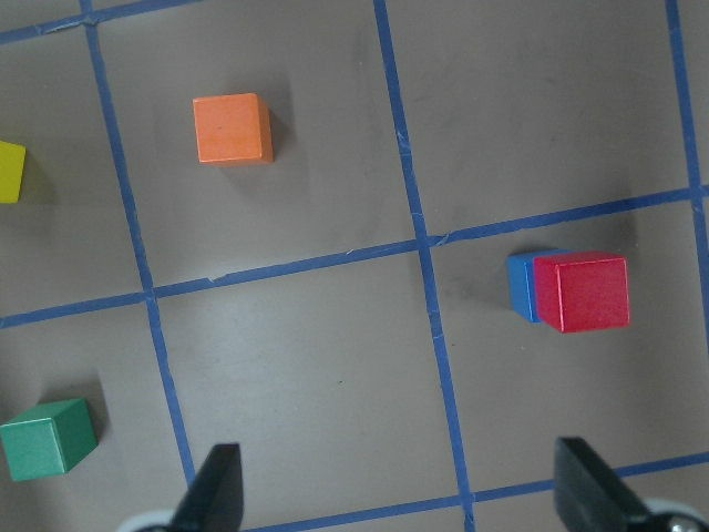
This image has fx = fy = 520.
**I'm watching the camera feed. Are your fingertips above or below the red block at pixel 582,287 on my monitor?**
below

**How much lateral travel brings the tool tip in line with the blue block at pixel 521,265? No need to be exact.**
0.12 m to the right

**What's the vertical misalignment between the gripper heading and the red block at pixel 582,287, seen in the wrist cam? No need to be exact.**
0.02 m up

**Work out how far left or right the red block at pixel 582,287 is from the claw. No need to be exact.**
0.14 m to the right

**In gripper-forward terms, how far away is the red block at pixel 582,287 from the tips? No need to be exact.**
approx. 0.19 m

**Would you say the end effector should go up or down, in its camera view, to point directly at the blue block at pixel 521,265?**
up

